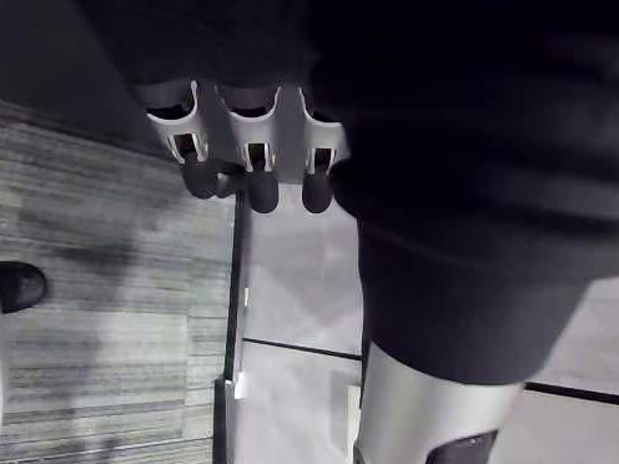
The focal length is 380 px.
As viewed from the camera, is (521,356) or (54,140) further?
(54,140)

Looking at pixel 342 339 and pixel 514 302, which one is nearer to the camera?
pixel 514 302

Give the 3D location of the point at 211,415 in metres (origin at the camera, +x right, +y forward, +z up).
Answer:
(-0.168, 0.633, -0.315)

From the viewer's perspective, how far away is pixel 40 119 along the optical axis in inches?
22.63

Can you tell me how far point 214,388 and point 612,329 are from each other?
59.3 cm

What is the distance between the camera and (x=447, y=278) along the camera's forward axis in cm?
5.9

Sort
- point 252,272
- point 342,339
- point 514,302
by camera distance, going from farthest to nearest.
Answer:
1. point 252,272
2. point 342,339
3. point 514,302

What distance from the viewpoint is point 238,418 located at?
66.6cm

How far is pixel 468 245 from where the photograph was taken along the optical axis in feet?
0.18

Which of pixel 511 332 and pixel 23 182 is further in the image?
pixel 23 182

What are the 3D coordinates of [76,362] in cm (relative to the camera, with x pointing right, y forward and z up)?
(-33.4, 55.2, -18.9)

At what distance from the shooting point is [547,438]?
0.23 meters

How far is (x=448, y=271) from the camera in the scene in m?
0.06

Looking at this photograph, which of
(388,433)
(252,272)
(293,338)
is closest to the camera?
(388,433)

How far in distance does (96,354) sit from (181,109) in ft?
1.90

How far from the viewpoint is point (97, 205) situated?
59.6 centimetres

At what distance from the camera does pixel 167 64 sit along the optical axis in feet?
0.26

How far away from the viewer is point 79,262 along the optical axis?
0.57m

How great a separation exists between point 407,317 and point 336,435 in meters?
0.42

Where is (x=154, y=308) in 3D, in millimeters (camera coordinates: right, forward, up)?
(-249, 614, -125)

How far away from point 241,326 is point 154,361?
0.15 m

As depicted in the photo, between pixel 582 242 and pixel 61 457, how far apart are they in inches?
27.02

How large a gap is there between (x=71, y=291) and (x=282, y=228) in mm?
318
